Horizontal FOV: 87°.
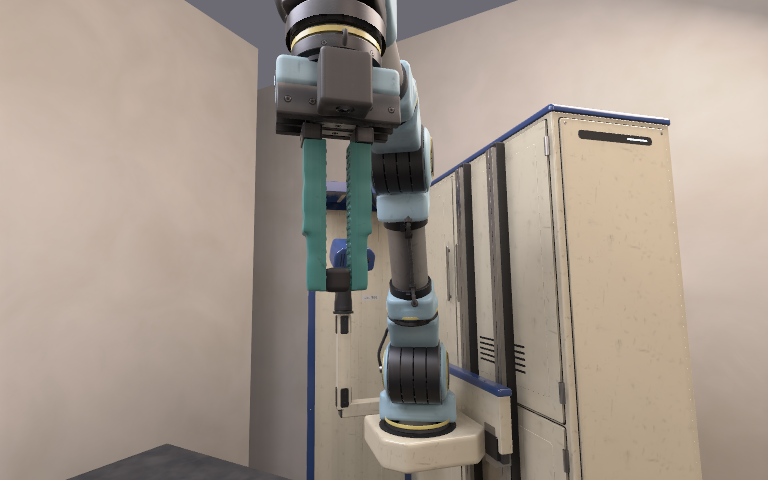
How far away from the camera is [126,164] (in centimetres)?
166.6

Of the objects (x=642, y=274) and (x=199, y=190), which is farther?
(x=199, y=190)

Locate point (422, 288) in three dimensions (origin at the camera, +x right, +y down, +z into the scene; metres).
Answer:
(0.066, 0.083, 0.693)

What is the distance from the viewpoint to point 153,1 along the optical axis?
1817mm

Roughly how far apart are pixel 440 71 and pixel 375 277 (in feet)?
4.476

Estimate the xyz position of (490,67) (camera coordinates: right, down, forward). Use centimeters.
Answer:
(53.3, -86.4, 202.4)

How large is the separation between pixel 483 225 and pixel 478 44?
1566 millimetres

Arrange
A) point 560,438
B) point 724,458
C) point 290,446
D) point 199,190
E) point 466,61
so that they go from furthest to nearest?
point 290,446
point 466,61
point 199,190
point 724,458
point 560,438

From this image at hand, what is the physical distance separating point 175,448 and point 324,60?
33.30 inches

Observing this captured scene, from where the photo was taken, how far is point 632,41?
172.4 centimetres

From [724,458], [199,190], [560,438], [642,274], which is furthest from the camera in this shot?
[199,190]

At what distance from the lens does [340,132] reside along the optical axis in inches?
11.14

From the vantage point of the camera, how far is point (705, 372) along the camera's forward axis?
1.504 meters

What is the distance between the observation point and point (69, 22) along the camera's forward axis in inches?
59.84

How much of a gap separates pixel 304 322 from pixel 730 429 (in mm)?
2004

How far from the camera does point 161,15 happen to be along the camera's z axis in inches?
72.70

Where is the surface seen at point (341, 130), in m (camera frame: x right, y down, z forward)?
(-0.030, -0.076, 0.282)

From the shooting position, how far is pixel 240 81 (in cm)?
222.9

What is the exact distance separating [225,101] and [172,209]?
675mm

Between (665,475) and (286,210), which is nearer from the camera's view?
(665,475)

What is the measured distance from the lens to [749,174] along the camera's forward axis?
1495 millimetres

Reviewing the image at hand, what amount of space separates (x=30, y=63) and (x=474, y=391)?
178.5cm

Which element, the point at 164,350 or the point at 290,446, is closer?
the point at 164,350
